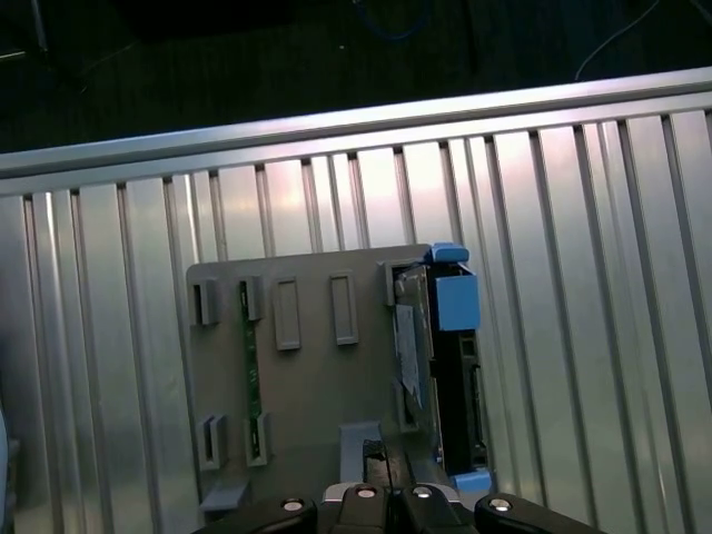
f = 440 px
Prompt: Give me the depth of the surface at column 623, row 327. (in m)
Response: That's 0.37 meters.

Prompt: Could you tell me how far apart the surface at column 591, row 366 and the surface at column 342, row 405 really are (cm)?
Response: About 21 centimeters apart.

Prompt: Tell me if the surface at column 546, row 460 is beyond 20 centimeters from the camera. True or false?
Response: True.

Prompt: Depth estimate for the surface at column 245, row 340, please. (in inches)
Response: I'd say 13 inches.

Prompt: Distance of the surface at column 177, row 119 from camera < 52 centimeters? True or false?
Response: False.

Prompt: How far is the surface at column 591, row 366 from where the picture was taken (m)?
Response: About 0.37 meters.

